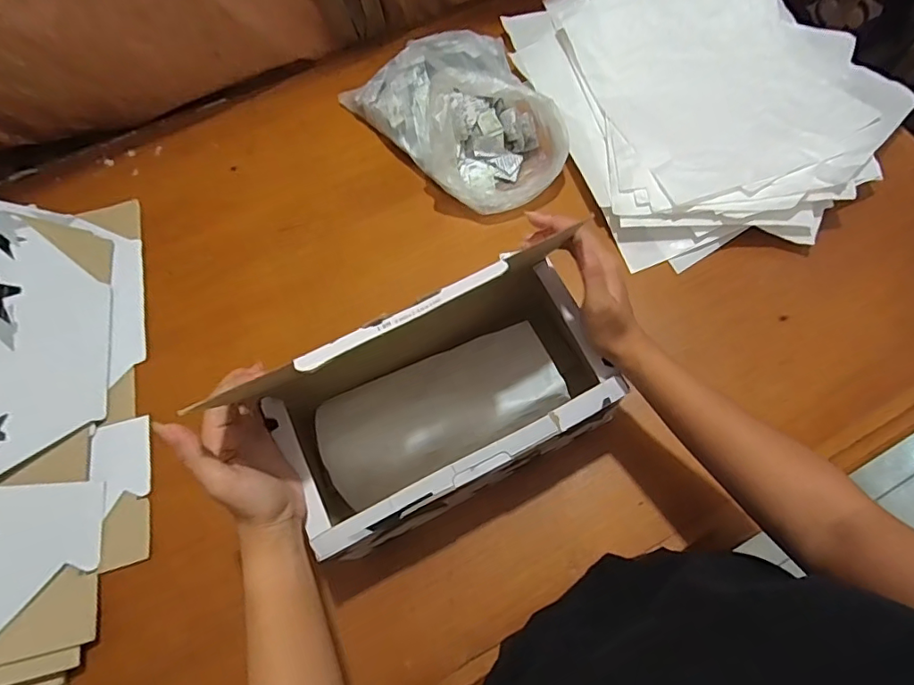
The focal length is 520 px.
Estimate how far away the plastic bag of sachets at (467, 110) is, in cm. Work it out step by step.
Endpoints: (399, 52), (554, 182)
True span ≈ 24.4 cm
Span in pixels = √((554 − 399)² + (182 − 52)²) = 202 px
Depth = focal length × true span / span in pixels = 520 × 24.4 / 202 = 62.8 cm
